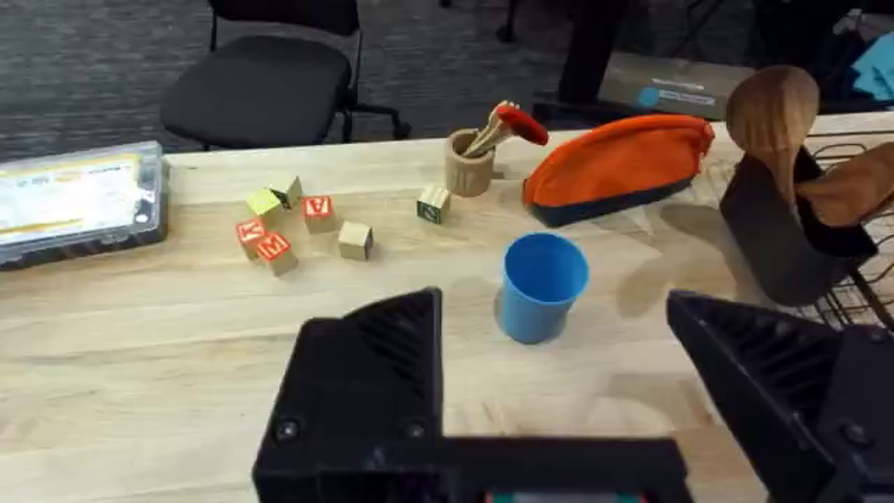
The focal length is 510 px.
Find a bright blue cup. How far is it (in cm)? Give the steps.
Position in the image: (539, 285)
Opposite edges: (535, 342), (551, 232)
Apparent span = √((551 - 535)² + (342 - 232)²) = 111 px
True span ≈ 11.2 cm
Depth = focal length × true span / apparent span = 510 × 11.2 / 111 = 51.5 cm
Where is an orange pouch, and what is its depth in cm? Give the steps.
Position in the image: (619, 165)
Opposite edges: (523, 190), (711, 141)
Apparent span = √((711 - 523)² + (190 - 141)²) = 194 px
True span ≈ 23.2 cm
Depth = focal length × true span / apparent span = 510 × 23.2 / 194 = 61.0 cm
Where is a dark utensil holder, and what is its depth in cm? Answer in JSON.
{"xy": [789, 229], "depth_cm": 47.7}
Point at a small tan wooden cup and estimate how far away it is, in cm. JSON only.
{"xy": [470, 162], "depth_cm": 58.3}
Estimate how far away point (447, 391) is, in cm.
49.0
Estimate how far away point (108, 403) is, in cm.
47.5
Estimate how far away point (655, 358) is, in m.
0.52
